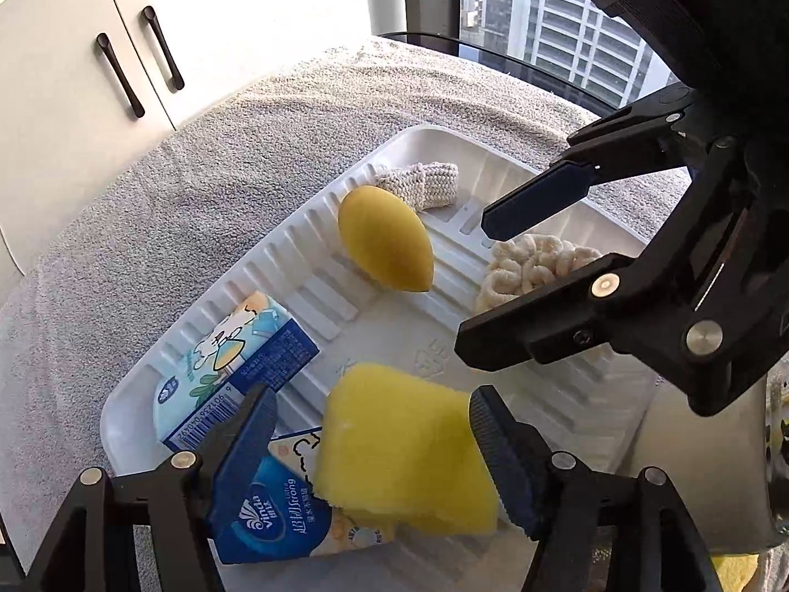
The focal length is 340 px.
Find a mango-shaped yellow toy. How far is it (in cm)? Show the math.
Pixel: (384, 236)
Endpoints: (342, 202), (433, 276)
Span in pixels = √((433 - 342)² + (276 - 202)²) = 117 px
Actual span ≈ 5.8 cm
Depth = focal length × actual span / span in pixels = 340 × 5.8 / 117 = 16.9 cm
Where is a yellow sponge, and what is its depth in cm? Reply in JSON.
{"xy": [400, 453], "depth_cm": 10.3}
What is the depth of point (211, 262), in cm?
20.6
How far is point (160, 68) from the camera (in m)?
0.29
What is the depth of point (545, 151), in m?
0.23
